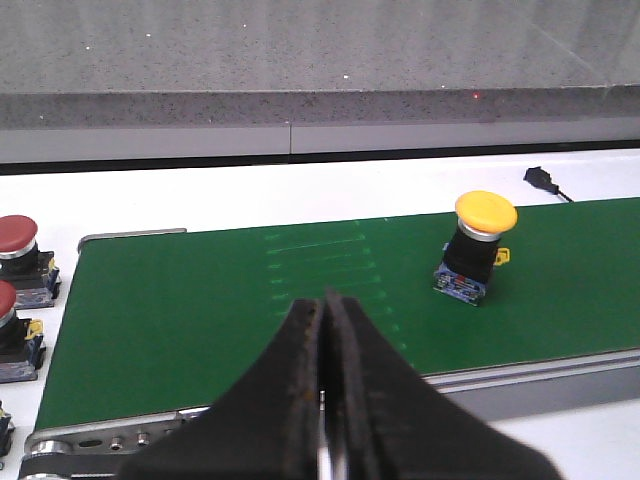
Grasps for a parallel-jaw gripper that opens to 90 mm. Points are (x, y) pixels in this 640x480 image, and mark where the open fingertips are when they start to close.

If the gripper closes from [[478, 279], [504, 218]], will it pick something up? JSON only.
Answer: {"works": true}

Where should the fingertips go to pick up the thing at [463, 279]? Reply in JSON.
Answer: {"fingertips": [[431, 226], [521, 256]]}

